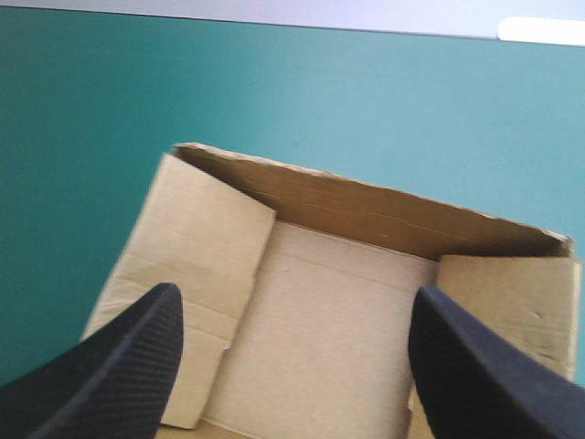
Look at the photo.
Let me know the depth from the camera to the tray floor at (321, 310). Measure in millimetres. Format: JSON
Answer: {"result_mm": 376}
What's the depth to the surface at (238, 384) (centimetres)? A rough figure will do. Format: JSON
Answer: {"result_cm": 36}
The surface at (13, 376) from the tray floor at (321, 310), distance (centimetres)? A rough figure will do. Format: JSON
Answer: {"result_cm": 27}
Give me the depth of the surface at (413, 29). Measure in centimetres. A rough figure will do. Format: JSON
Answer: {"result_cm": 49}
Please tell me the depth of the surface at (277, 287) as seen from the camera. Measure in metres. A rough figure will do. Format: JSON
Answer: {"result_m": 0.39}
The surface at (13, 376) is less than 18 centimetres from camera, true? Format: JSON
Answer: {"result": false}
